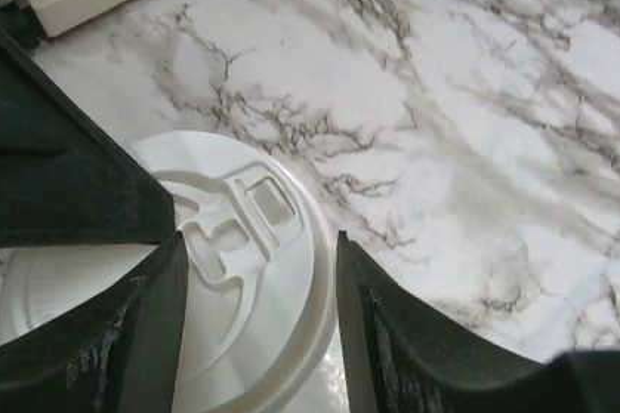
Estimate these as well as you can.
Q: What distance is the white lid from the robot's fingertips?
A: 6 mm.
